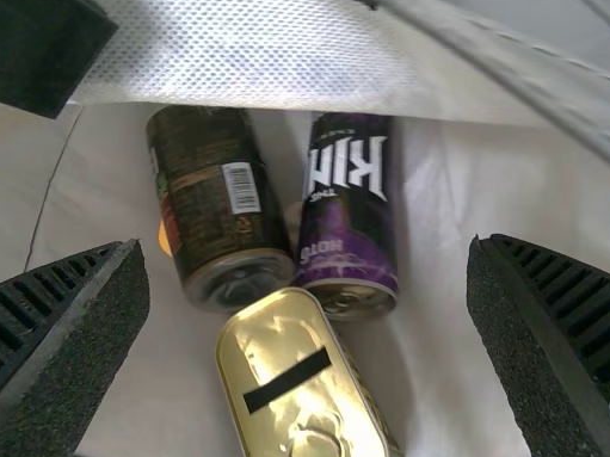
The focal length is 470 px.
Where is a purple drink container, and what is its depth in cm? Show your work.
Location: (346, 209)
Edge pixels: (301, 217), (390, 217)
Size in pixels = 390 - 301 = 89 px
Physical size ≈ 4.8 cm
Distance = focal length · physical size / size in pixels = 470 · 4.8 / 89 = 25.3 cm
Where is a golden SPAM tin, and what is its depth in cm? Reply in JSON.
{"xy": [275, 352], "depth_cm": 22.0}
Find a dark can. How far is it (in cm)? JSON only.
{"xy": [211, 203], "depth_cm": 24.2}
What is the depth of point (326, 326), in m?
0.223
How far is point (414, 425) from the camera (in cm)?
24.0
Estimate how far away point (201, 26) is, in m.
0.097
